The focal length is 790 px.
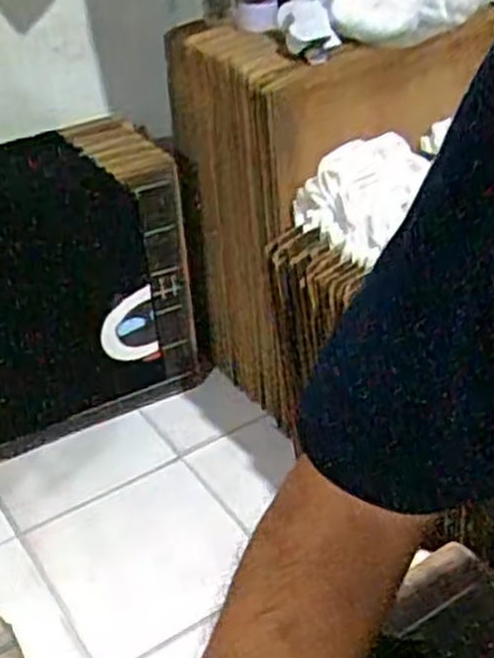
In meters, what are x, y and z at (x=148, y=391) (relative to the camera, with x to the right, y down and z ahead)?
(-0.245, 0.159, 1.981)

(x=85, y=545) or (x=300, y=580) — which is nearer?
(x=300, y=580)

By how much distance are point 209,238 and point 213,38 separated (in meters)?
0.43

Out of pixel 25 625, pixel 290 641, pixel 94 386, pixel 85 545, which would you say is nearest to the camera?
pixel 290 641

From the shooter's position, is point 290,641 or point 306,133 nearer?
point 290,641

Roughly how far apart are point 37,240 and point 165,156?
0.32 meters

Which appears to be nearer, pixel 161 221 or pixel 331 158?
pixel 331 158

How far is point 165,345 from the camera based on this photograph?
195.3 centimetres

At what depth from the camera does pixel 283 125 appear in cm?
152.8

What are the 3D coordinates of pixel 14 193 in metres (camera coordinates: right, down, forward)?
(-0.470, -0.267, 1.663)

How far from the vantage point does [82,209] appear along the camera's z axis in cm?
169.0

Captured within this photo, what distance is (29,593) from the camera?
1540 mm

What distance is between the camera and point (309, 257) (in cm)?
148.7

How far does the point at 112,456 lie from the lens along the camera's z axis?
73.70 inches

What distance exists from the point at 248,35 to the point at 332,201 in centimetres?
34.6

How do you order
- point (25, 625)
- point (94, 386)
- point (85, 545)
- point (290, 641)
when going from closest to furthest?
1. point (290, 641)
2. point (25, 625)
3. point (85, 545)
4. point (94, 386)

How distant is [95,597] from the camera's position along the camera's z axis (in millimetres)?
1549

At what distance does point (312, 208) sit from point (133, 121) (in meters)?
0.63

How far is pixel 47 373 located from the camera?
1.83 m

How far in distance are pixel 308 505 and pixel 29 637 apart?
4.120 feet

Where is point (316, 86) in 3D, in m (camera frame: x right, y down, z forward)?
(0.125, -0.431, 1.521)

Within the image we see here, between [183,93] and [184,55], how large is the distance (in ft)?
0.25

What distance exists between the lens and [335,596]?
387 mm
